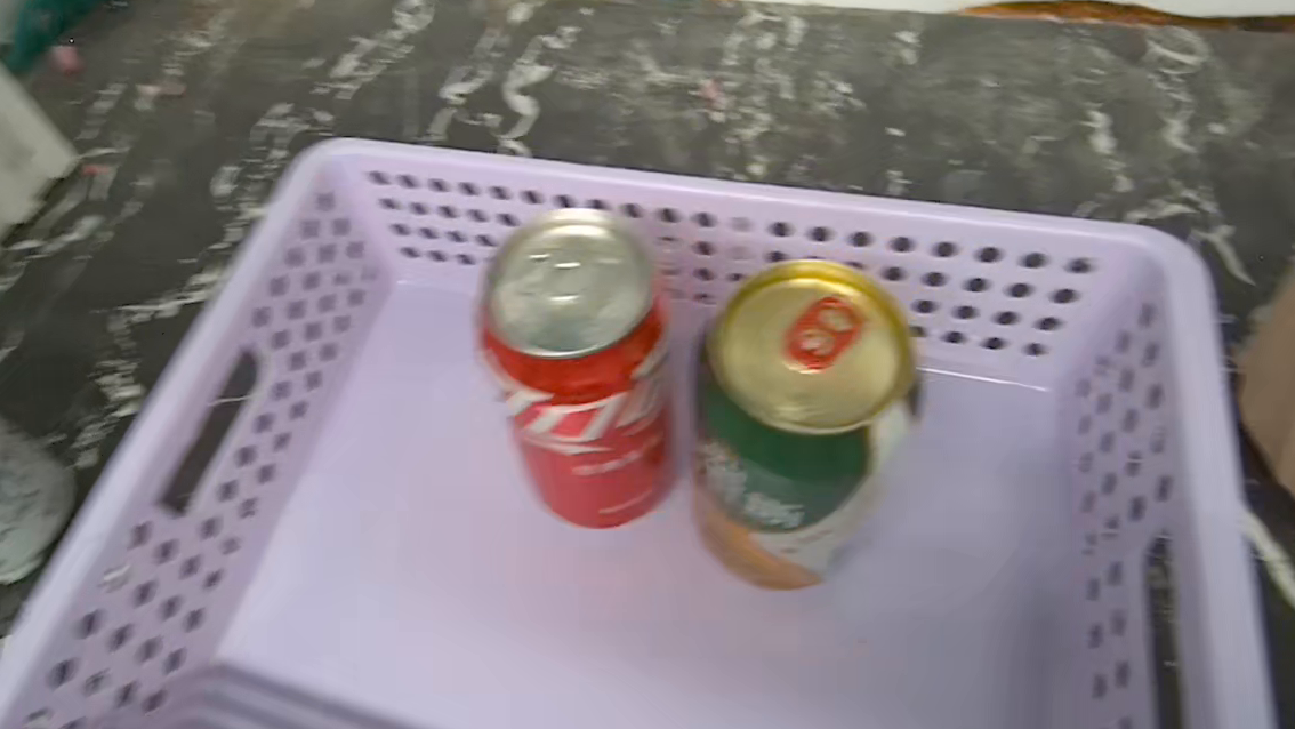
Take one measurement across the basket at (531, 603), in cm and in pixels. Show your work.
True size ≈ 35.1 cm
Edges: (55, 555), (1268, 678)
Apparent size = √((1268 - 55)² + (678 - 555)²) = 1219 px
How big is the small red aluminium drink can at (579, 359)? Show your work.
True size ≈ 11.6 cm
Edges: (546, 214), (617, 523)
Apparent size = √((617 - 546)² + (523 - 214)²) = 317 px
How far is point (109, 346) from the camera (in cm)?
42.1
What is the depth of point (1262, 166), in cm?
36.6
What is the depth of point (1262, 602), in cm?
27.0
